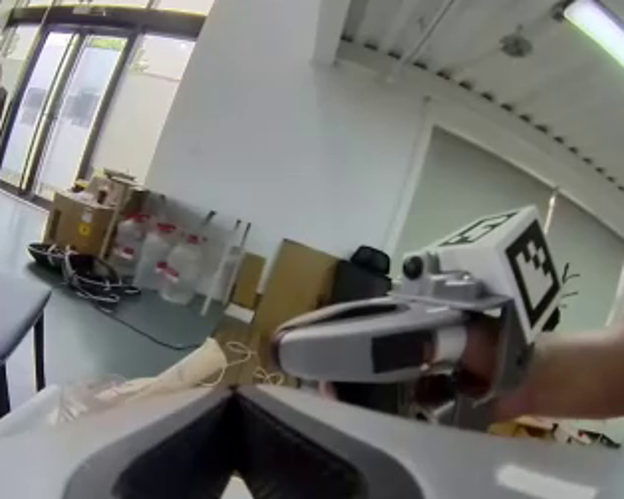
**Please tell me the depth of the spot at pixel <360, 193> as seen from the camera. I need it in m. Number only.**
2.73

**What's the additional depth of the spot at pixel <485, 140> compared with the spot at pixel <422, 354>? I need it in m. Number only.**
2.72

**I want to know how far the spot at pixel <185, 327> is from the camera. I need it in m. Number only.**
1.73

**How far is the spot at pixel <277, 114> from the spot at pixel <185, 327>? I need it in m. Number only.**
2.00

**distance from camera to the spot at pixel <469, 110>? I need it in m. Number only.**
2.74

